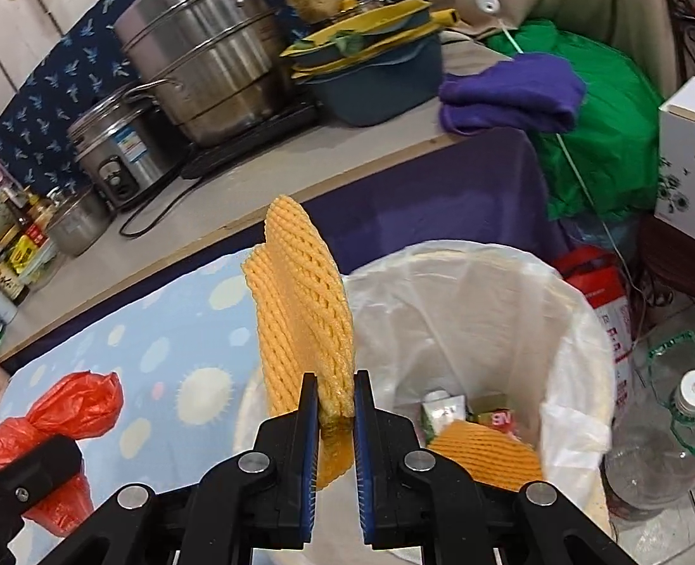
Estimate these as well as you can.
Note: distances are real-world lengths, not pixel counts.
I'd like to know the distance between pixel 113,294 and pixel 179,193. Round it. I'd say 26 cm.
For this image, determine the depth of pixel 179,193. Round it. Looks like 71 cm.
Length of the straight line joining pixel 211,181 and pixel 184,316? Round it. I get 32 cm.
